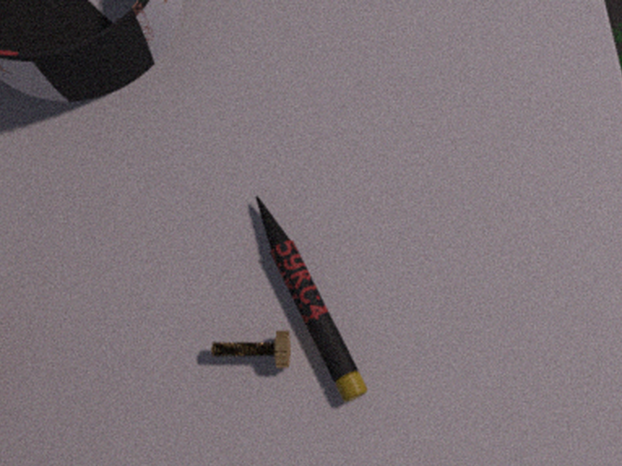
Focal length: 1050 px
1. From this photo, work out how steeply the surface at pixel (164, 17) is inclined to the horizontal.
85 degrees
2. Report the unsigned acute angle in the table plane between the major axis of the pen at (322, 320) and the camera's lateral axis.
64 degrees
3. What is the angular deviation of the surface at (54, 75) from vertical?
3 degrees
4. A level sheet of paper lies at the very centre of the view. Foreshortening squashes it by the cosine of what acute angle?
17 degrees
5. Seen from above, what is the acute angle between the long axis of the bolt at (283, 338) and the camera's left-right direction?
1 degree
